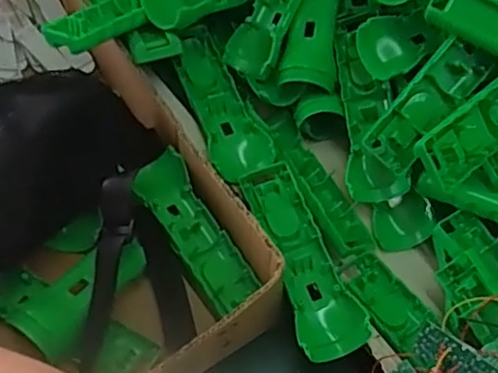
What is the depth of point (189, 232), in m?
0.48
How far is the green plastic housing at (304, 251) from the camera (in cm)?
48.8
